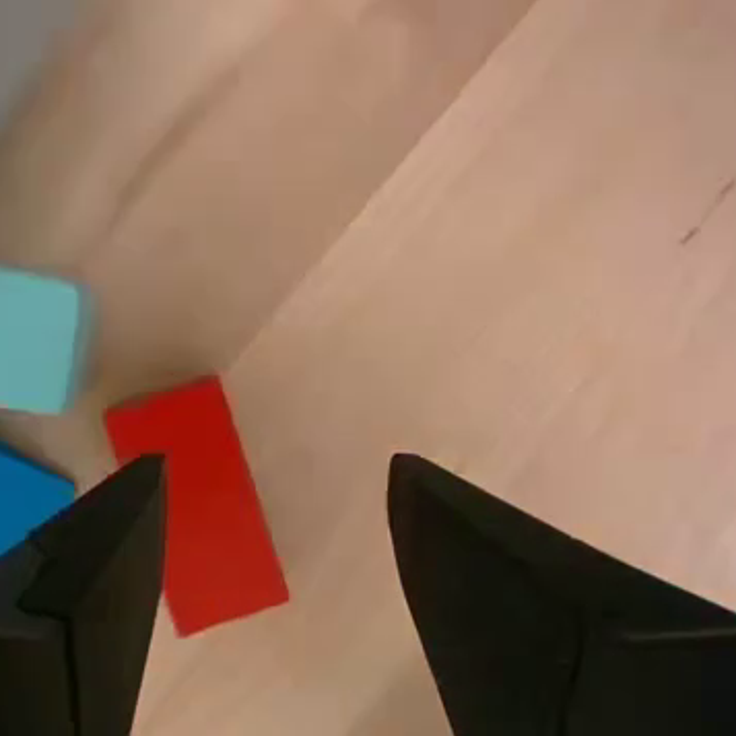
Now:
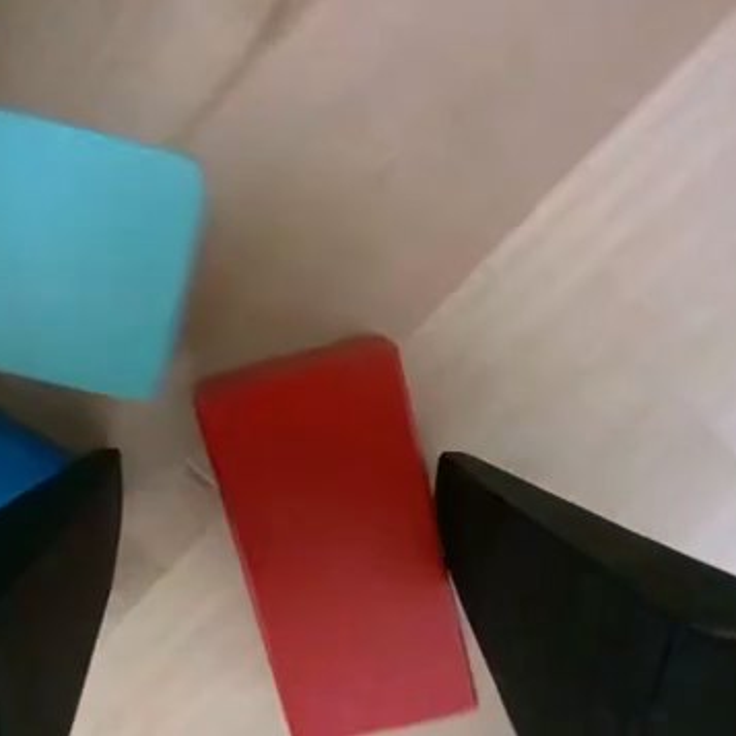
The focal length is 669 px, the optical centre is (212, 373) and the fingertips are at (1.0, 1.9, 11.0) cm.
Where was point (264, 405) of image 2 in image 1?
[139, 417]
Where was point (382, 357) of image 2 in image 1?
[212, 387]
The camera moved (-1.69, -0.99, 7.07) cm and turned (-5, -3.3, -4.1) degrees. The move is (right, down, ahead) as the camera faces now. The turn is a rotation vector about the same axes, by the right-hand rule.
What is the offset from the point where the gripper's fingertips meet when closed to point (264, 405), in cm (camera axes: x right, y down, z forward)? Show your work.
In image 1: (139, 417)
Lens distortion: small
Without the rotation = (139, 417) rotated by (5, 3.3, 4.1) degrees = (177, 355)
Shift in x = 177 - 264 = -87 px
Pixels from centre = 177 - 212 = -35 px
Depth = (focal length * move right - pixels from centre * move ahead) / shift = (669 * (-1.69) - (-35) * 7.07) / (-87) = (-1130.61 - (-247.45)) / (-87) = -883.16 / (-87) = 10.2 cm
Right of the camera = (x - centre x) * depth / focal length = (264 - 212) * 10.2 / 669 = 0.8 cm
Down from the camera = (y - centre y) * depth / focal length = (405 - 373) * 10.2 / 669 = 0.5 cm
From the fingertips = (right, down, depth) - fingertips = (0.8, 0.5, 10.2) - (1.0, 1.9, 11.0) = (-0.2, -1.4, -0.8) cm
Would closing now pinch that exact spot? maybe
